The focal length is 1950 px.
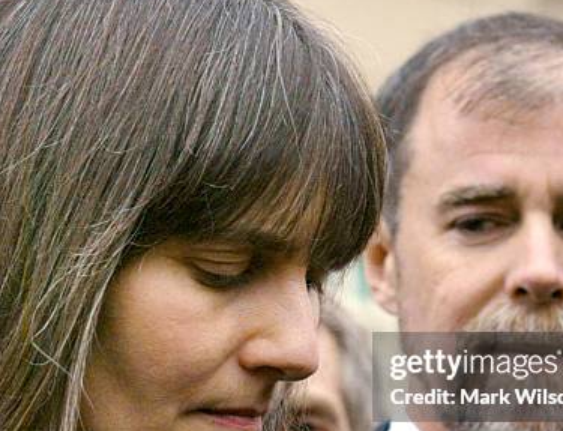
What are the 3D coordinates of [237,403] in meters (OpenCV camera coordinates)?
(-0.05, 0.23, 2.36)

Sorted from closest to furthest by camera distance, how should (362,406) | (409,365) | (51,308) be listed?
(51,308) < (409,365) < (362,406)

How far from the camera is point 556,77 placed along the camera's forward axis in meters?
3.55

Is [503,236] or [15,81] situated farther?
[503,236]

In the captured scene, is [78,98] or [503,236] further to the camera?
[503,236]

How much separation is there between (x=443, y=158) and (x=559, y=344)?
0.47 m

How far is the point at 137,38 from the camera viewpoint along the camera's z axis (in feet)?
8.22

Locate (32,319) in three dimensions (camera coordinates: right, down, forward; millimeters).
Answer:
(-304, 126, 2370)

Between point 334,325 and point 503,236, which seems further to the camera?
point 334,325

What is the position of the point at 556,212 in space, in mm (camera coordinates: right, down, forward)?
(476, -5, 3370)

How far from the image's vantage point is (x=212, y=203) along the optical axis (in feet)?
7.82

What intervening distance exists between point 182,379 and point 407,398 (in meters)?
1.02

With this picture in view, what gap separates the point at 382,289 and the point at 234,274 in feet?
4.34

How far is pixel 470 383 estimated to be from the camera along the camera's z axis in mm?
3208

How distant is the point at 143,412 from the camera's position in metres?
2.37

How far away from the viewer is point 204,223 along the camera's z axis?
2380 mm

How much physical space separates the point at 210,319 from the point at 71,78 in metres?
0.38

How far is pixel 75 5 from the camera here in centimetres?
257

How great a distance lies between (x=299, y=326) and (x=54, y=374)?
304mm

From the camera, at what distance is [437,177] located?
11.5 ft

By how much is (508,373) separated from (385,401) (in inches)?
12.4

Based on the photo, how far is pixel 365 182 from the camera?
255 centimetres

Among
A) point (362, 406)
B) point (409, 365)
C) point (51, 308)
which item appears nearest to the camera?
point (51, 308)
